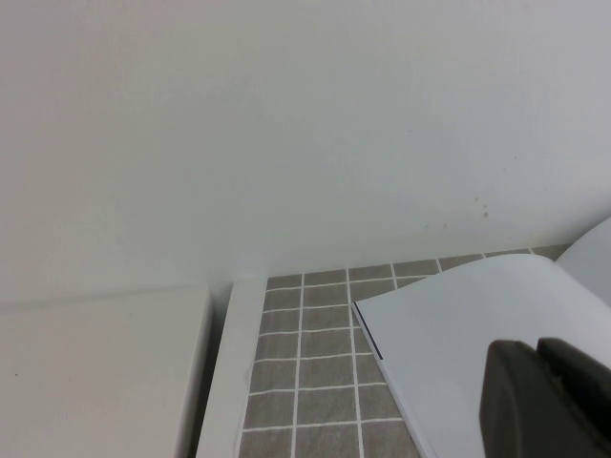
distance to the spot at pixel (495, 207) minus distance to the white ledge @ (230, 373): 87 millimetres.
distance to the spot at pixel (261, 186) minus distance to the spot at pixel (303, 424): 129 millimetres.
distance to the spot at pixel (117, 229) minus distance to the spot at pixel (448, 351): 111 millimetres.
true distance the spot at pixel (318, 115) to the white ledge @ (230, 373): 243 millimetres.
